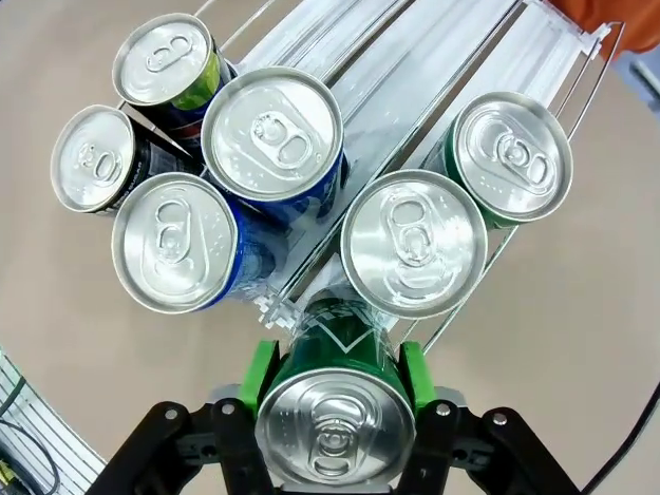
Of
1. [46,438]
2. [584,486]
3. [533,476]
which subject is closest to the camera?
[533,476]

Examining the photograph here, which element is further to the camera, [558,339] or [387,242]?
[558,339]

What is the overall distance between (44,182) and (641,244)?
556mm

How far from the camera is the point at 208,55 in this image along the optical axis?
15.0cm

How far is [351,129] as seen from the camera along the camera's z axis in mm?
266

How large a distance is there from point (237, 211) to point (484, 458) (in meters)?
0.12

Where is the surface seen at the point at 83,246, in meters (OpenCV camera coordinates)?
(-0.210, -0.002, 0.277)

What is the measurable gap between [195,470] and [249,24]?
314mm

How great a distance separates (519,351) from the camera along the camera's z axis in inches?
10.48

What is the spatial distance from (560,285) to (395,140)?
0.17m

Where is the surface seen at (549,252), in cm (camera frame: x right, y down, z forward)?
(17.5, 0.3, 26.7)

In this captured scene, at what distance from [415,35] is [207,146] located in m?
0.22

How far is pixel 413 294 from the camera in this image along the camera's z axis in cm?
12.8

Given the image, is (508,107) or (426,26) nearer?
(508,107)

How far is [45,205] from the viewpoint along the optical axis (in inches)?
10.97

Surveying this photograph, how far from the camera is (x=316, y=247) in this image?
0.26 meters

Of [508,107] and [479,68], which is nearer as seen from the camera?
[508,107]

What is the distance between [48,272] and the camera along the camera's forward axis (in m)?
0.28

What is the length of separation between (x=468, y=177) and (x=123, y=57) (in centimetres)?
16.8

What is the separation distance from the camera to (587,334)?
26.5cm

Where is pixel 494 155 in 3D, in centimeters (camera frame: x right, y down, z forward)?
(6.1, -3.4, 12.9)

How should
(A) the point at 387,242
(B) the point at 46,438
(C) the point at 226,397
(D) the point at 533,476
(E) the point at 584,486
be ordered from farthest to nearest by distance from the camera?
(B) the point at 46,438 → (E) the point at 584,486 → (A) the point at 387,242 → (C) the point at 226,397 → (D) the point at 533,476

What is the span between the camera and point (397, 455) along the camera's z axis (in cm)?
10.1
